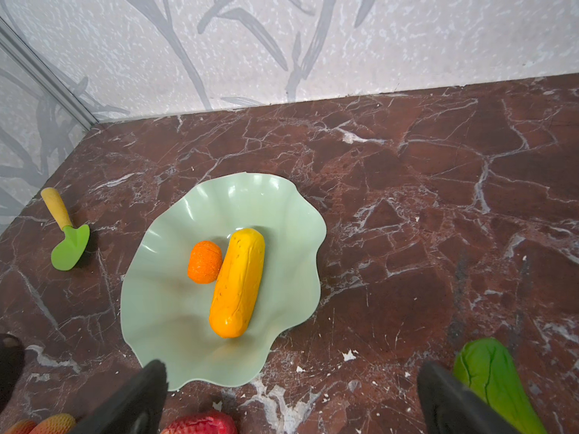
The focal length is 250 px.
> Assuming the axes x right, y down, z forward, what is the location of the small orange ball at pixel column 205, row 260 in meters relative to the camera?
(-0.099, 0.037, 0.299)
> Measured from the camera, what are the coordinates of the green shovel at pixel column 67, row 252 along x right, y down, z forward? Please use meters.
(-0.374, 0.040, 0.428)
